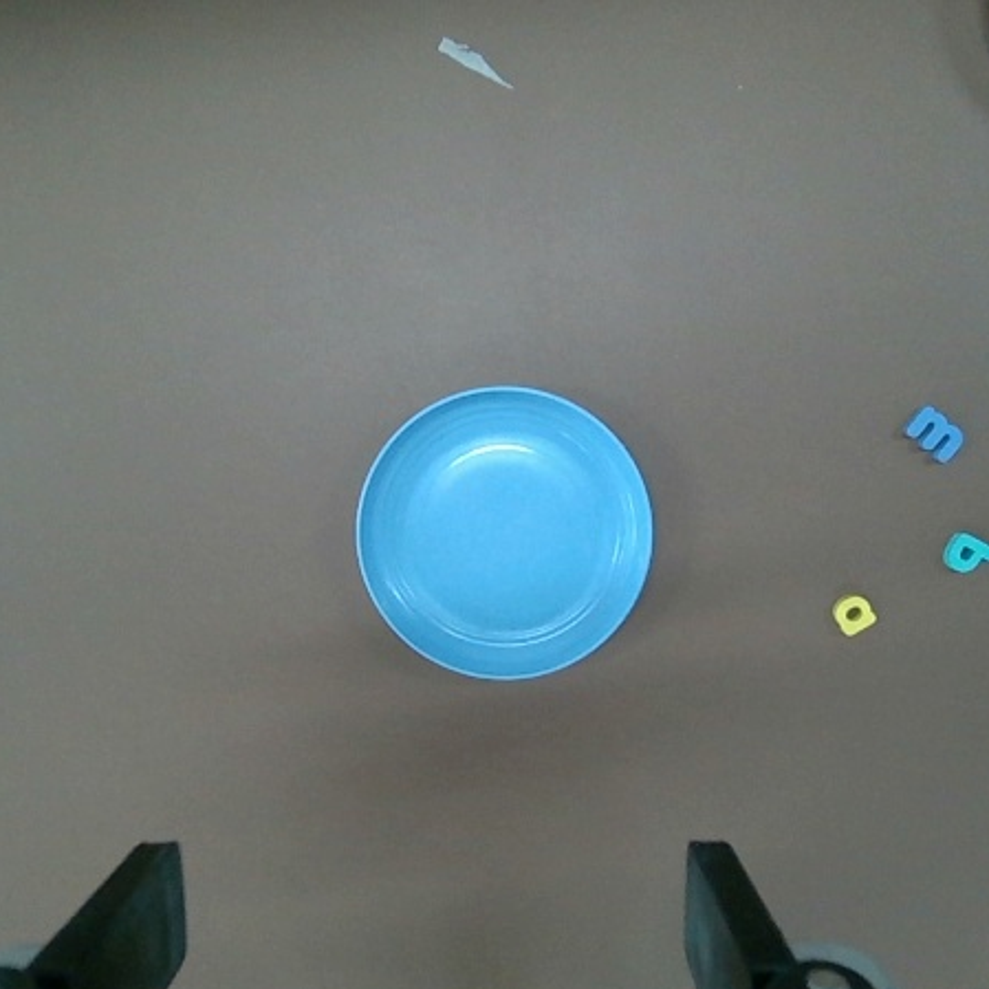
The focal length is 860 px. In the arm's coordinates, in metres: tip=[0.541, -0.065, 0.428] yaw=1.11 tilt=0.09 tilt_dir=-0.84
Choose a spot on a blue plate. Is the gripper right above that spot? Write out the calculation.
Blue plate: at (507, 507)
Where the gripper would land: (497, 521)
Error right in the picture ~ 0.007 m
Error up in the picture ~ 0.009 m
Picture right, in the arm's axes = (cos(yaw), sin(yaw)) = (cos(1.11), sin(1.11)) = (0.445, 0.896)
Picture up, in the arm's axes = (-sin(yaw), cos(yaw)) = (-0.896, 0.445)
Move = error right * picture right + error up * picture up = 0.007 * (0.445, 0.896) + 0.009 * (-0.896, 0.445) = (-0.005, 0.010) m
New position = tip + move = (0.541, -0.065) + (-0.005, 0.010) = (0.536, -0.055) m
Length of the move = sqrt((-0.005)**2 + 0.010**2) = 0.011 m
Lined up (within 0.02 m)? 0.011 < 0.02, so yes
